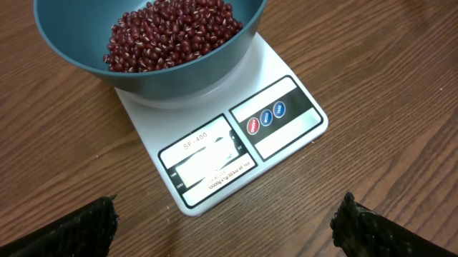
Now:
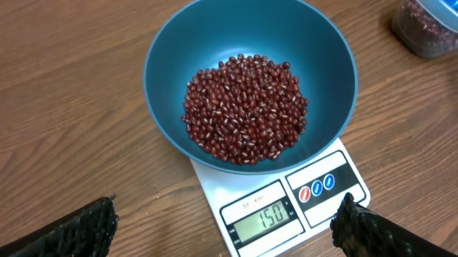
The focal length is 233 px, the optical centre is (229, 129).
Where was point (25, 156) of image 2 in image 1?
out of view
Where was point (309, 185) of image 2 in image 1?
[257, 115]
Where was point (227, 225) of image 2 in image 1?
[167, 169]
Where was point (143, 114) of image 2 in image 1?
[79, 77]
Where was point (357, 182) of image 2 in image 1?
[311, 106]
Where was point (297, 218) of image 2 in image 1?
[247, 152]
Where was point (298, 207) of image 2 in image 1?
[247, 140]
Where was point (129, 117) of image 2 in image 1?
[65, 82]
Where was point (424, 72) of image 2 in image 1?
out of view
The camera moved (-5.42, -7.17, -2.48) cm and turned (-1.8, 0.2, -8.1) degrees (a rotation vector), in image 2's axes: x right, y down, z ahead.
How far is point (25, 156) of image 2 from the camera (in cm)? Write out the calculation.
In image 1: out of view, so can't triangulate
Estimated depth ≈ 26.3 cm
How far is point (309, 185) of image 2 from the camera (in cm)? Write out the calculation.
In image 1: (257, 115)
Lens distortion: small
With the camera's turn undone = (257, 115) rotated by (1.8, -0.2, 8.1) degrees = (258, 112)
Parallax in y = 112 - 185 = -73 px
Pixels from centre = 112 - 129 = -17 px
Depth = (focal length * move down - pixels from centre * move ahead) / parallax = (233 * (-7.17) - (-17) * (-2.48)) / (-73) = (-1670.61 - 42.16) / (-73) = -1712.77 / (-73) = 23.5 cm
